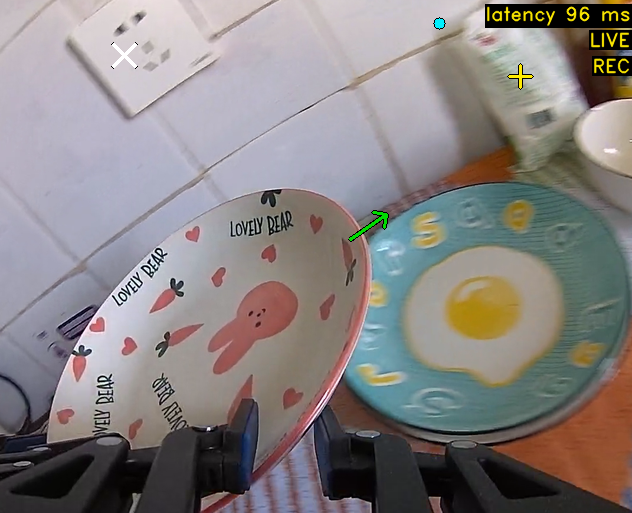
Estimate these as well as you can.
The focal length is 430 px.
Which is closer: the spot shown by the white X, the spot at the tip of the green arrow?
For the spot shown by the white X versus the spot at the tip of the green arrow, closer to the camera is the spot shown by the white X.
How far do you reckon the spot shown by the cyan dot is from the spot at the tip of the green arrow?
As the crow flies, the spot shown by the cyan dot to the spot at the tip of the green arrow is 7 inches.
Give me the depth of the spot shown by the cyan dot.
The spot shown by the cyan dot has a depth from the camera of 13 inches.
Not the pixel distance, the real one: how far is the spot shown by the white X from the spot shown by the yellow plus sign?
From the spot shown by the white X to the spot shown by the yellow plus sign it is 12 inches.
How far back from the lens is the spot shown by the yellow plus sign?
The image puts the spot shown by the yellow plus sign at a depth of 12 inches.
